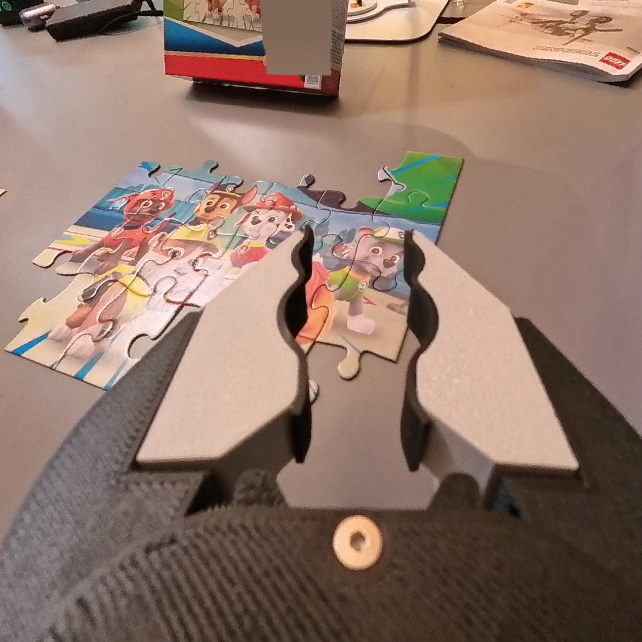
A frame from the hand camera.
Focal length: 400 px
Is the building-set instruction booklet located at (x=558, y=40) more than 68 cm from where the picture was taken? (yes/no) No.
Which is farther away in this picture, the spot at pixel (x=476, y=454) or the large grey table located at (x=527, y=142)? The more distant is the large grey table located at (x=527, y=142).
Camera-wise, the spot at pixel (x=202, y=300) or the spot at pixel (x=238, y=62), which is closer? It looks like the spot at pixel (x=202, y=300) is nearer.
